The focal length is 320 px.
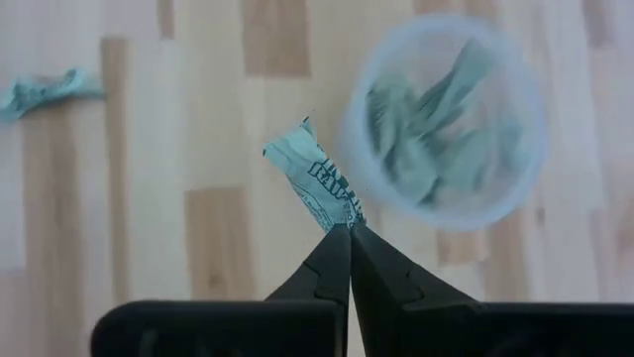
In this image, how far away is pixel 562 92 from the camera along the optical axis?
11.17 inches

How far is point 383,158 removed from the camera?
168 mm

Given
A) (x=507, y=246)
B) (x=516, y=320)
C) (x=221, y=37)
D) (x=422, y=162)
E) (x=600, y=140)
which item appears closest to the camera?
(x=516, y=320)

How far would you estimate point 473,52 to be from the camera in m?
0.173

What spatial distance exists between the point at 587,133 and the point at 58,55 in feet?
1.354

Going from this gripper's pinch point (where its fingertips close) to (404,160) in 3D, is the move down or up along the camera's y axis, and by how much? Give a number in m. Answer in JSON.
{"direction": "up", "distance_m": 0.029}

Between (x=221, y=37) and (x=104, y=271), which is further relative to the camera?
(x=221, y=37)

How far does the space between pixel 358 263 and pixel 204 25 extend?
20.1 centimetres

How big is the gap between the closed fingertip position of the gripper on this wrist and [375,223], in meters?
0.130

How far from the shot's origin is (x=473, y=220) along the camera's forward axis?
15.6 centimetres

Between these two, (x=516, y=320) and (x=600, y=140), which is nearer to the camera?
(x=516, y=320)

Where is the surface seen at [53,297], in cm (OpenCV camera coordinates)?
(-15.4, 6.7, 18.6)

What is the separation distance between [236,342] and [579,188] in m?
0.342

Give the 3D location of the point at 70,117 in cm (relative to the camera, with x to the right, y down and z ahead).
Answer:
(-15.0, -3.9, 19.4)

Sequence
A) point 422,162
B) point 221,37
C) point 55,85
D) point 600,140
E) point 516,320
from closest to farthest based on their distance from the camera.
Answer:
point 516,320, point 422,162, point 55,85, point 221,37, point 600,140

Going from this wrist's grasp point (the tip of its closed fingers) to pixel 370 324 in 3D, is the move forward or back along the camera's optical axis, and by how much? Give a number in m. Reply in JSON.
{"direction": "back", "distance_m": 0.031}

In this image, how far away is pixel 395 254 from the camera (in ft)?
0.267

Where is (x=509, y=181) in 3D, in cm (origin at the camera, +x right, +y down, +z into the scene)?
(10.0, 0.0, 16.7)

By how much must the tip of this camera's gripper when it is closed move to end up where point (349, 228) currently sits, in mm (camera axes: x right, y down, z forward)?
(-1, -4, -8)

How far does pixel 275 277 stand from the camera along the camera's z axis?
216mm

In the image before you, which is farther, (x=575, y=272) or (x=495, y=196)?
(x=575, y=272)

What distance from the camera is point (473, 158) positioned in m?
0.175

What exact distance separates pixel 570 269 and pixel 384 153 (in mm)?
227

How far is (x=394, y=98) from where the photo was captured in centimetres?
17.8

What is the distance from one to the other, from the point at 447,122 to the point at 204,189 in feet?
0.503

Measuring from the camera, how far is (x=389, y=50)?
0.155m

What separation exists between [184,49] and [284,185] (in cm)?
11.2
